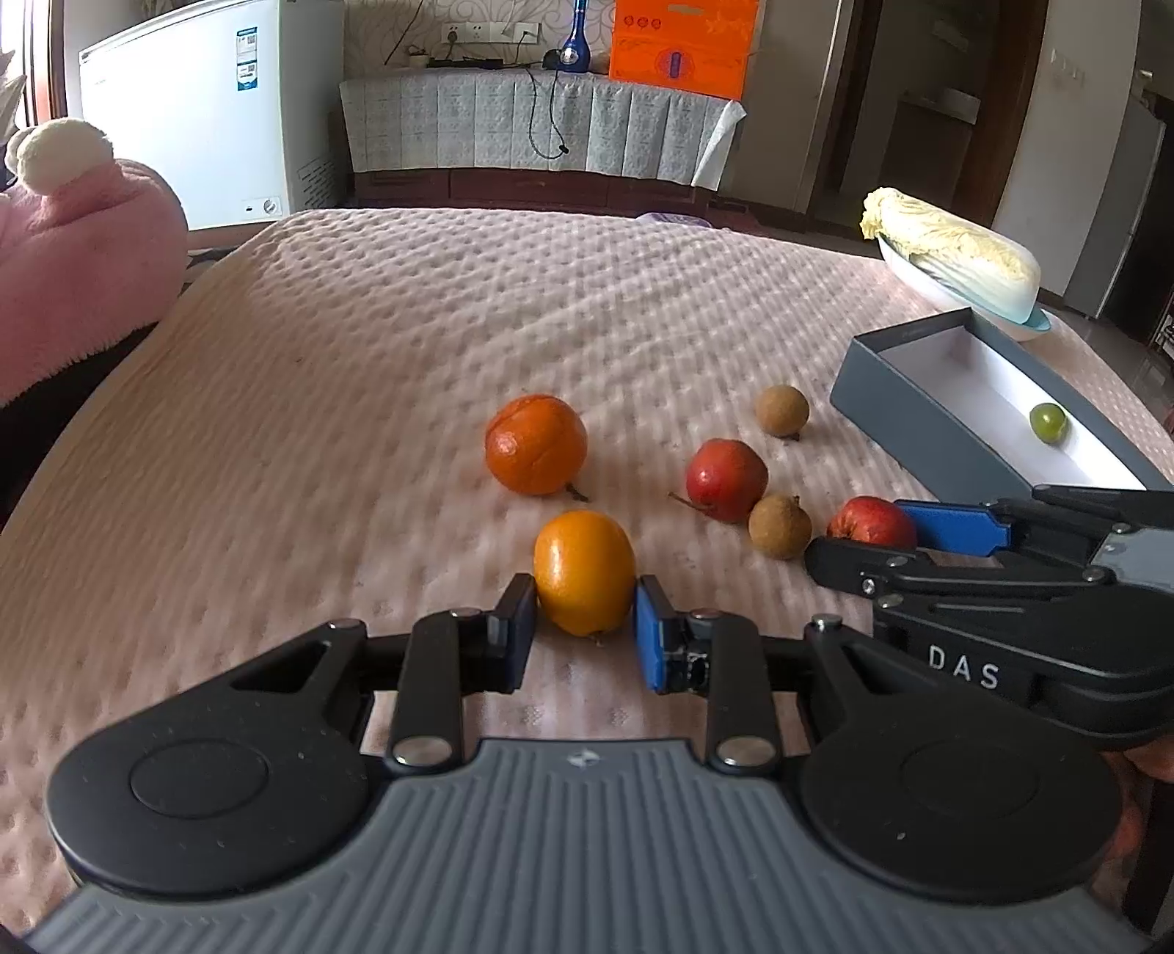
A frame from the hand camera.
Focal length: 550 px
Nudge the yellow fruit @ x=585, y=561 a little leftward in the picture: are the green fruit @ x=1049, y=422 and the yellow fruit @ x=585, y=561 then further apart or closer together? Further apart
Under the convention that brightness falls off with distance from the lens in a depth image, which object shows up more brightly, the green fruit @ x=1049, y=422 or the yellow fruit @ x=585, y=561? The yellow fruit
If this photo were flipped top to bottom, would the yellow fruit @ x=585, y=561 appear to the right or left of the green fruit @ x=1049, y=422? Left
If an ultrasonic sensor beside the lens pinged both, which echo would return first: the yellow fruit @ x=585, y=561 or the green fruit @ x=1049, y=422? The yellow fruit
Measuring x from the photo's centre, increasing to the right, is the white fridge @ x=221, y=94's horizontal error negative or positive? Negative
